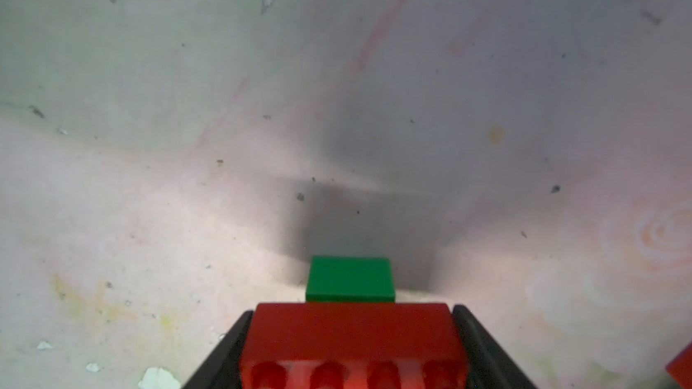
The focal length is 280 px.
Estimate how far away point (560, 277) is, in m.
0.118
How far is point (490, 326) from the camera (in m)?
0.127
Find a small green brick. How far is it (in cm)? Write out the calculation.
Position in the image: (344, 279)
Edges: (308, 278), (392, 279)
Apparent size = sqrt((392 - 308)^2 + (279 - 278)^2) = 84 px
Actual size: about 3.1 cm
Depth = focal length * actual size / apparent size = 280 * 3.1 / 84 = 10.3 cm
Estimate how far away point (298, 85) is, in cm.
9.3
